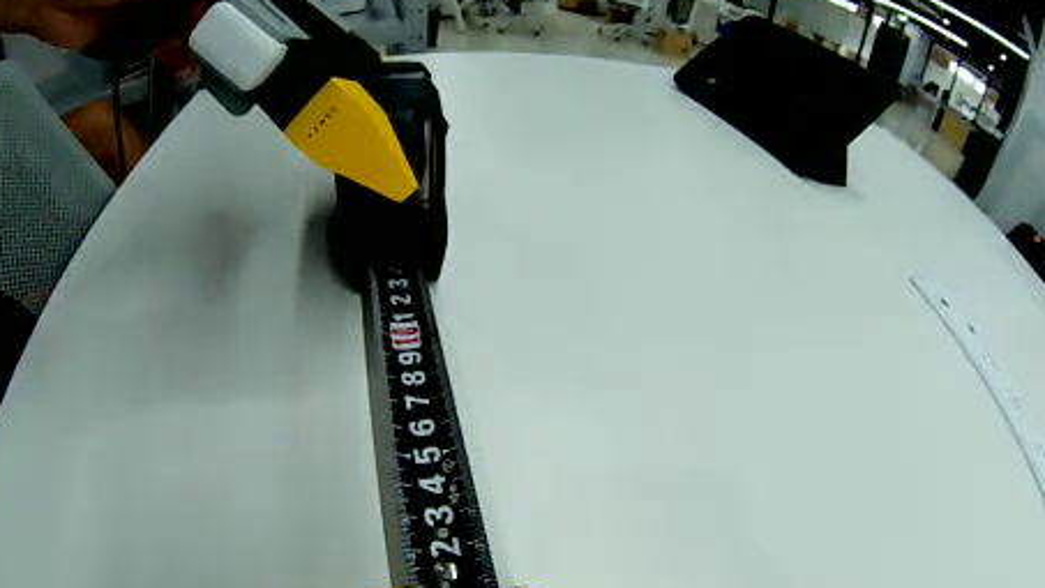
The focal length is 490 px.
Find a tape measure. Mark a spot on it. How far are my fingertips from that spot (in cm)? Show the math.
Where the fingertips would meet: at (476, 571), depth: about 12.5 cm
Tape measure: at (434, 517), depth: about 12.4 cm
Ahead = object depth - fingertip depth = 12.4 - 12.5 = -0.1 cm
Right of the fingertips: about -1.1 cm
Down from the fingertips: about -1.7 cm
Distance = sqrt(ahead^2 + right^2 + down^2) = sqrt((-0.1)^2 + (-1.1)^2 + (-1.7)^2) = 2.0 cm
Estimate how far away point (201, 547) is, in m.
0.13
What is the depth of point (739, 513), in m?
0.14
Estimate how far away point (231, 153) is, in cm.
31.3
